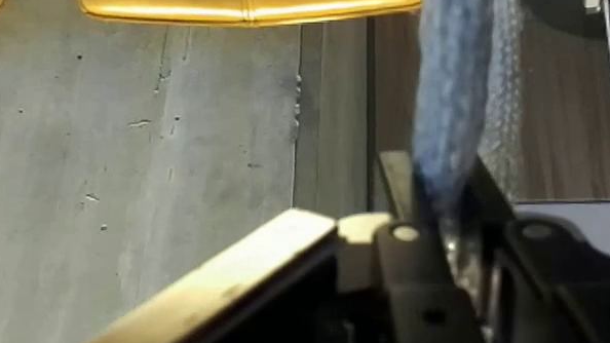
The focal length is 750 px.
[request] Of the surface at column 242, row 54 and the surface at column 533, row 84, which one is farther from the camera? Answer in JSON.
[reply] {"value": "surface at column 533, row 84"}
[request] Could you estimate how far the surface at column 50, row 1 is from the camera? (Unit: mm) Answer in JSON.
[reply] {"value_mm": 902}
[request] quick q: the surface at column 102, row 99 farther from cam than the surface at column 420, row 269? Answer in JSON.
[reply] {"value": true}
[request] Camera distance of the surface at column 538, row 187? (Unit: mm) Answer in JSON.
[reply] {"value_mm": 1341}
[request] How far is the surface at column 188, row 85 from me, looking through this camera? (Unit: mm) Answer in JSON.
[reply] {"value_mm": 822}
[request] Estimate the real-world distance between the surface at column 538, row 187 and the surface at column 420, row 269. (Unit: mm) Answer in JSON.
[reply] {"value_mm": 1287}
